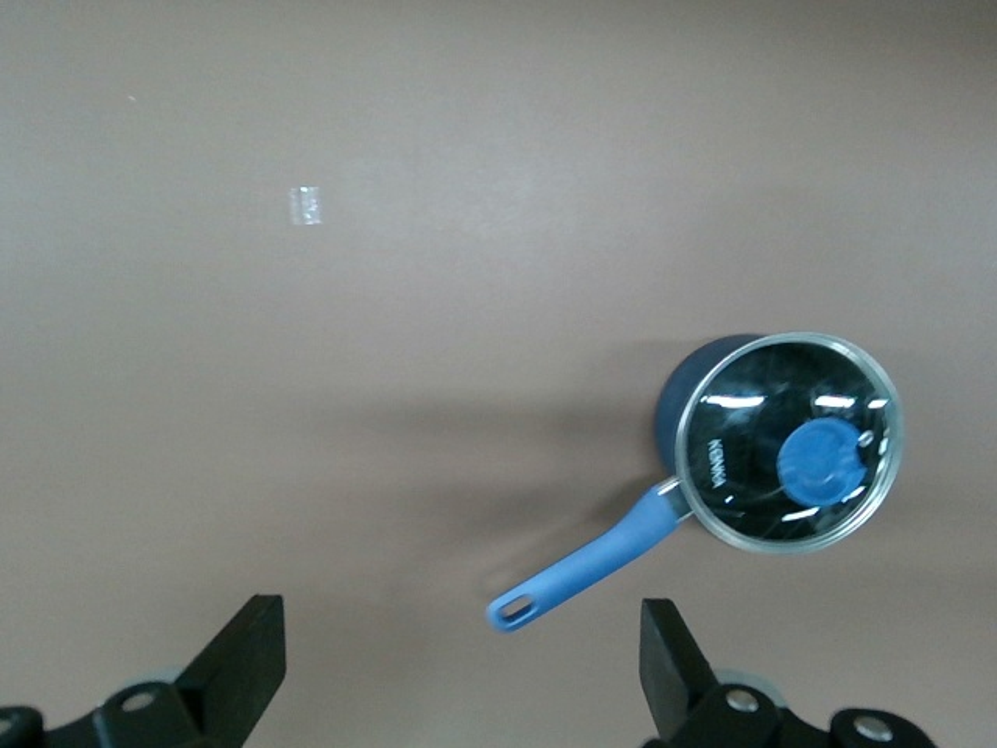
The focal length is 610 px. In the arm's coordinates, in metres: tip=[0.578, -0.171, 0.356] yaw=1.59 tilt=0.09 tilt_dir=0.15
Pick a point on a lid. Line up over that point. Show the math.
Lid: pixel (790, 432)
Spot straight below the gripper: (486, 379)
Offset right in the image ≈ 0.223 m
Offset up in the image ≈ -0.029 m
Image right, in the arm's axes = (cos(yaw), sin(yaw)) = (cos(1.59), sin(1.59)) = (-0.019, 1.000)
Image up, in the arm's axes = (-sin(yaw), cos(yaw)) = (-1.000, -0.019)
Move = offset right * image right + offset up * image up = 0.223 * (-0.019, 1.000) + (-0.029) * (-1.000, -0.019) = (0.025, 0.224) m
New position = tip + move = (0.578, -0.171) + (0.025, 0.224) = (0.603, 0.053) m
Distance to move = sqrt(0.025^2 + 0.224^2) = 0.225 m
Lined up before the move (within 0.02 m)? 0.225 >= 0.02, so no
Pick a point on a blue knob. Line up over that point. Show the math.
Blue knob: pixel (818, 463)
Spot straight below the gripper: (486, 379)
Offset right in the image ≈ 0.227 m
Offset up in the image ≈ -0.042 m
Image right, in the arm's axes = (cos(yaw), sin(yaw)) = (cos(1.59), sin(1.59)) = (-0.019, 1.000)
Image up, in the arm's axes = (-sin(yaw), cos(yaw)) = (-1.000, -0.019)
Move = offset right * image right + offset up * image up = 0.227 * (-0.019, 1.000) + (-0.042) * (-1.000, -0.019) = (0.038, 0.228) m
New position = tip + move = (0.578, -0.171) + (0.038, 0.228) = (0.616, 0.057) m
Distance to move = sqrt(0.038^2 + 0.228^2) = 0.231 m
Lined up before the move (within 0.02 m)? 0.231 >= 0.02, so no
